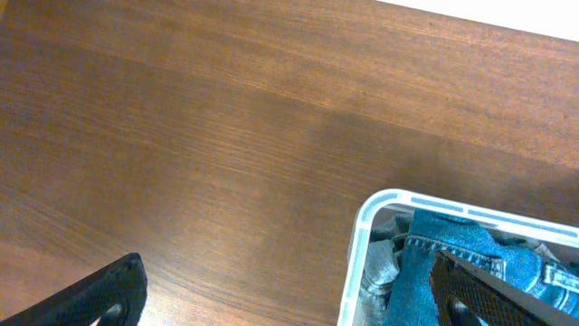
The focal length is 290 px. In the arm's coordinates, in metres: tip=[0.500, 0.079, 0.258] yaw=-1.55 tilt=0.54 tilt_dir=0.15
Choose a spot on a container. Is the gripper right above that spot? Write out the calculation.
Container: pixel (391, 202)
Where the gripper would land: (305, 209)
Error right in the picture ≈ 0.067 m
Error up in the picture ≈ 0.017 m
Picture right, in the arm's axes = (cos(yaw), sin(yaw)) = (cos(-1.55), sin(-1.55)) = (0.021, -1.000)
Picture up, in the arm's axes = (-sin(yaw), cos(yaw)) = (1.000, 0.021)
Move = error right · picture right + error up · picture up = 0.067 · (0.021, -1.000) + 0.017 · (1.000, 0.021) = (0.018, -0.067) m
Target = tip + move = (0.500, 0.079) + (0.018, -0.067) = (0.518, 0.012) m
Distance to move = √(0.018² + (-0.067)²) = 0.069 m
Lined up (within 0.02 m)? 0.069 ≥ 0.02, so no
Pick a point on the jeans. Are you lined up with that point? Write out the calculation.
Jeans: pixel (396, 299)
Where the gripper would land: (305, 209)
Error right in the picture ≈ 0.075 m
Error up in the picture ≈ -0.061 m
Picture right, in the arm's axes = (cos(yaw), sin(yaw)) = (cos(-1.55), sin(-1.55)) = (0.021, -1.000)
Picture up, in the arm's axes = (-sin(yaw), cos(yaw)) = (1.000, 0.021)
Move = error right · picture right + error up · picture up = 0.075 · (0.021, -1.000) + (-0.061) · (1.000, 0.021) = (-0.059, -0.076) m
Target = tip + move = (0.500, 0.079) + (-0.059, -0.076) = (0.441, 0.003) m
Distance to move = √((-0.059)² + (-0.076)²) = 0.096 m
Lined up (within 0.02 m)? 0.096 ≥ 0.02, so no
